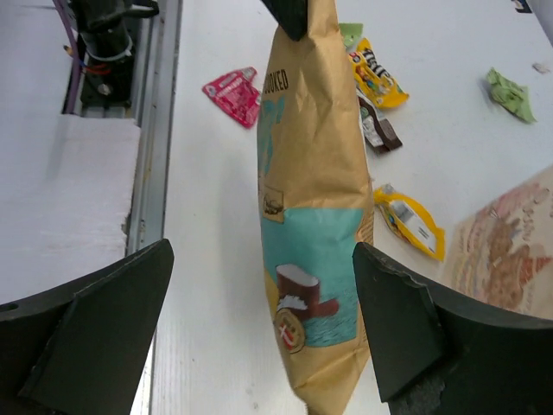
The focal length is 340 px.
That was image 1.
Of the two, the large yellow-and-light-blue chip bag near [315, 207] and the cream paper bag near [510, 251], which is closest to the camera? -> large yellow-and-light-blue chip bag
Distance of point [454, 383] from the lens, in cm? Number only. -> 6.9
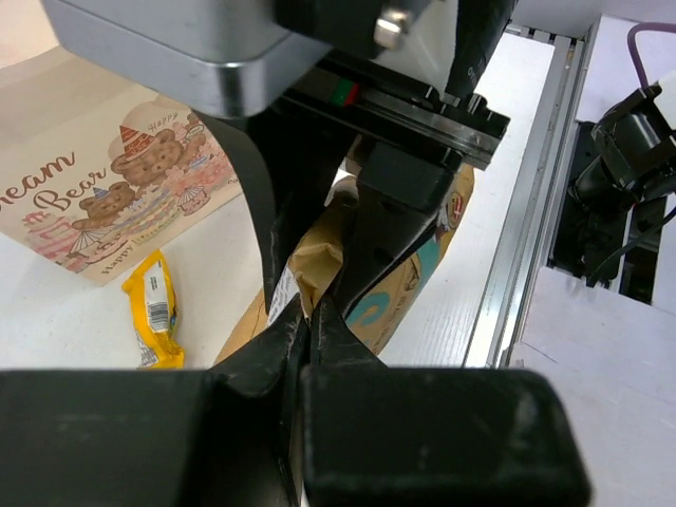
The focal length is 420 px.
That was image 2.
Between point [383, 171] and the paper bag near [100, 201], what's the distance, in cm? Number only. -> 32.3
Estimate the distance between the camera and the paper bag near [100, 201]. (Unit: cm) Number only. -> 35.2
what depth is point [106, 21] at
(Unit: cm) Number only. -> 6.3
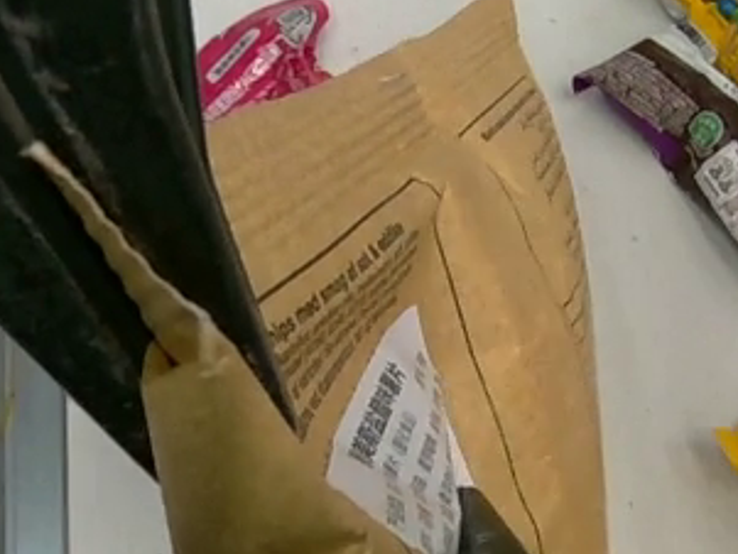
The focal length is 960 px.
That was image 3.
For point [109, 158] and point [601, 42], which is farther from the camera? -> point [601, 42]
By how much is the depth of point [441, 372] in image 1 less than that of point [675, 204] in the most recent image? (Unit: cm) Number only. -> 34.6
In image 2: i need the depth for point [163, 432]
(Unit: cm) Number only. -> 3.1
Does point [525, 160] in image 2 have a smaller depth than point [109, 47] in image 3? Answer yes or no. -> no
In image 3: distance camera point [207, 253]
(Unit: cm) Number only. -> 7.9
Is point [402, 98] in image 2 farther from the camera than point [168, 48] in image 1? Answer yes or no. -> no
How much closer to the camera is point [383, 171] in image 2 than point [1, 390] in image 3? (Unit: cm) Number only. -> 30.1
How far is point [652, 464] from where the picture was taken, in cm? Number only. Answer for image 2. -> 38.5
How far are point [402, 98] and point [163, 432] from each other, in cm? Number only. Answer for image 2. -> 9.9
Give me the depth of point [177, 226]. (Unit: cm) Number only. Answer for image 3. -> 7.7
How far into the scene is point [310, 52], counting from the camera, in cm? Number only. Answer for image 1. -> 17.0
